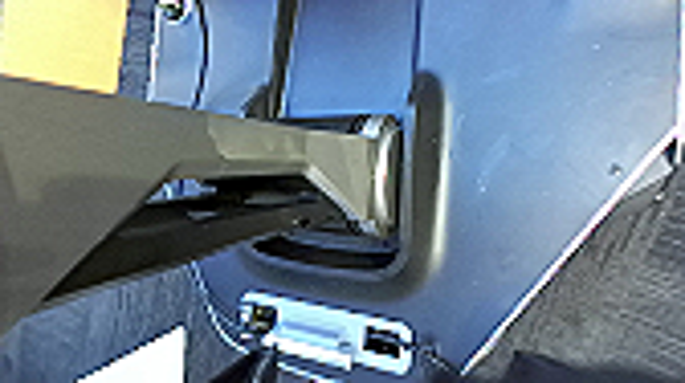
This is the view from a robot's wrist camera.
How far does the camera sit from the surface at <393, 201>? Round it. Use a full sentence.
The estimated depth of the surface at <393, 201> from the camera is 35 cm.
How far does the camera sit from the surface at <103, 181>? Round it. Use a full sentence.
The estimated depth of the surface at <103, 181> from the camera is 12 cm.
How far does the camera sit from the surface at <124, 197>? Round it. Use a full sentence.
The estimated depth of the surface at <124, 197> from the camera is 13 cm.
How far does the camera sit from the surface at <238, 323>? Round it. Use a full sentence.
The estimated depth of the surface at <238, 323> from the camera is 47 cm.
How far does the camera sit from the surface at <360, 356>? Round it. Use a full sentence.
The estimated depth of the surface at <360, 356> from the camera is 40 cm.
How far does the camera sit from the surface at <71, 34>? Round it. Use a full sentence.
The estimated depth of the surface at <71, 34> from the camera is 96 cm.
